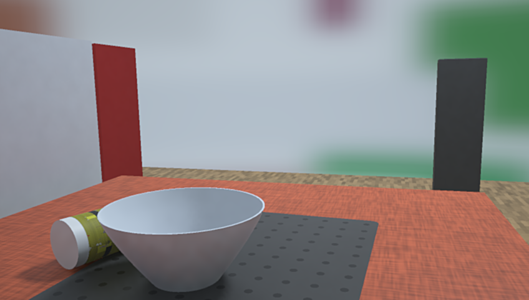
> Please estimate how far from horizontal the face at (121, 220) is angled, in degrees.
61
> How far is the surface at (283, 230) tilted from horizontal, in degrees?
0
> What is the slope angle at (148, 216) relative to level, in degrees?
59
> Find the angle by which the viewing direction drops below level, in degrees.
9
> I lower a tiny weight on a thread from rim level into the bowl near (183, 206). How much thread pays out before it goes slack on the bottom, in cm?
8.2
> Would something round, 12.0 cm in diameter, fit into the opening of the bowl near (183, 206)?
Yes.
